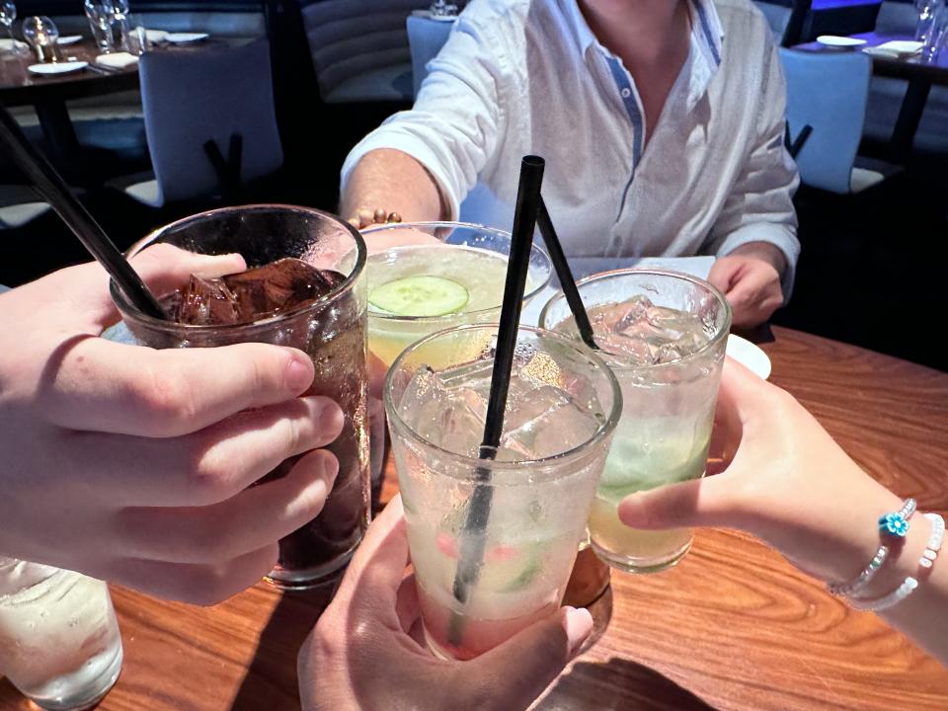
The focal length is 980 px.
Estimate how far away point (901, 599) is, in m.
0.407
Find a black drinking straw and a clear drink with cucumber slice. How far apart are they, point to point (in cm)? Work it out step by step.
Black drinking straw: pixel (500, 381), depth ≈ 35.9 cm
Clear drink with cucumber slice: pixel (656, 397), depth ≈ 41.2 cm
Offset across the image ≈ 6.7 cm
Depth offset = 41.2 - 35.9 = 5.3 cm
Distance = sqrt(offset across the image^2 + depth offset^2) = sqrt(6.7^2 + 5.3^2) = 8.5 cm
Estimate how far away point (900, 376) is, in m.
0.617
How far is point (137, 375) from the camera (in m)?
0.315
